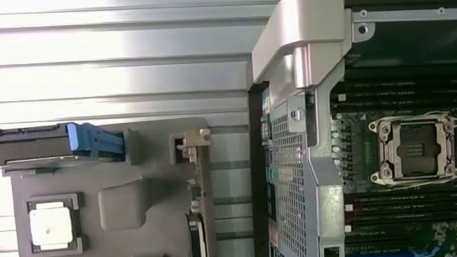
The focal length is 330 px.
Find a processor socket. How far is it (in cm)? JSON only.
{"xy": [417, 144], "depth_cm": 35.5}
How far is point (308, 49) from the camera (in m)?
0.21
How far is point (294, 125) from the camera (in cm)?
21.9
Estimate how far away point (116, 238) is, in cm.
36.2
